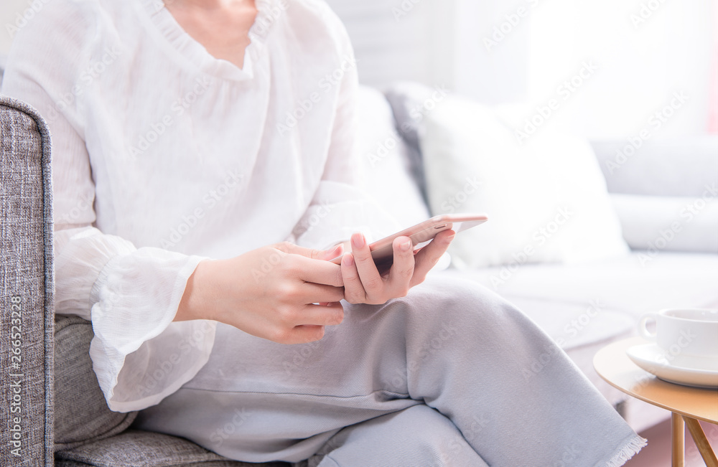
Find the depth of the smartphone at 420,235. In centimetres, please. -> 74.8
The length of the smartphone at 420,235 is what in centimetres? -> 14.0
For this image, determine the depth of the white throw pillow at 516,190. In centimetres, please. -> 145.1
